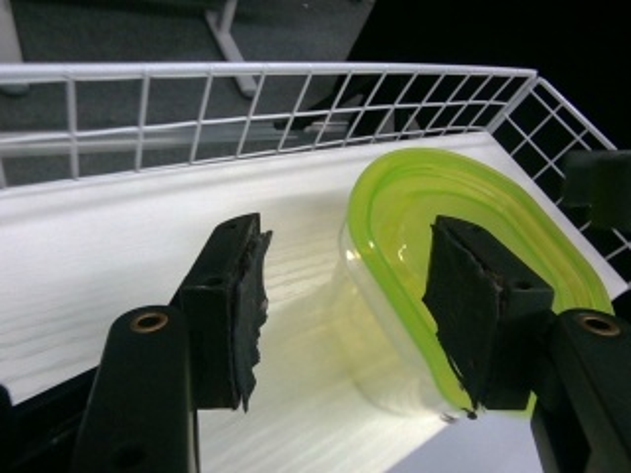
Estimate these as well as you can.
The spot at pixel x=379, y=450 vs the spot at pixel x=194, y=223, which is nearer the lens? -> The spot at pixel x=379, y=450
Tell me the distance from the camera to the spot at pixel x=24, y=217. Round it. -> Around 6 inches
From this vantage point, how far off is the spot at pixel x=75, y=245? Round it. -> Around 6 inches
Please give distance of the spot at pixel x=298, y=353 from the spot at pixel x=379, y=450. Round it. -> Around 2 inches
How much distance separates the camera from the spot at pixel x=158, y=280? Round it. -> Around 6 inches
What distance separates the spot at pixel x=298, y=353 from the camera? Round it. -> Around 7 inches
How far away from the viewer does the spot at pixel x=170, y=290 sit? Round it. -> Around 6 inches
